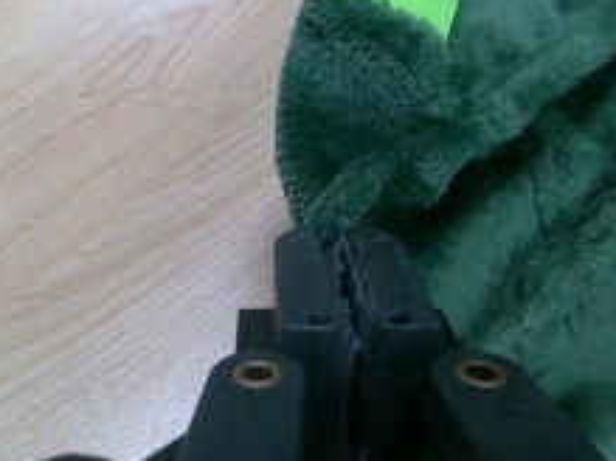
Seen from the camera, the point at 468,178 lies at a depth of 14 cm.
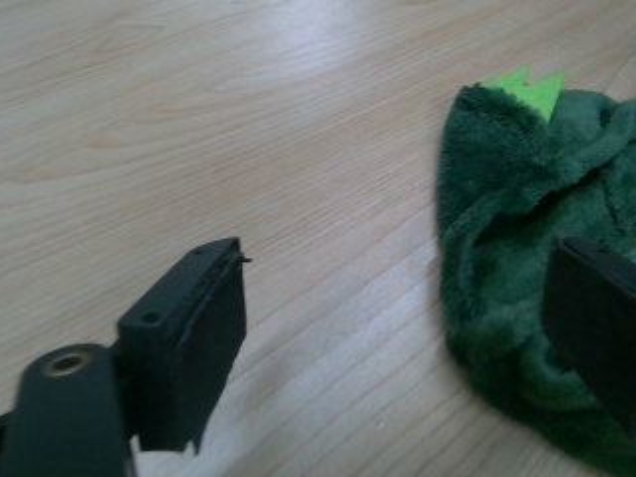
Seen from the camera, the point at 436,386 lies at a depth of 13 cm.
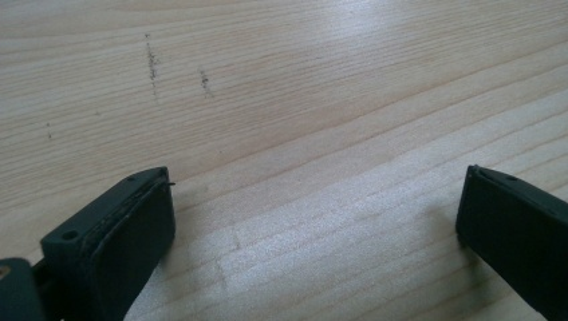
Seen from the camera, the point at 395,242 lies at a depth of 9 cm.
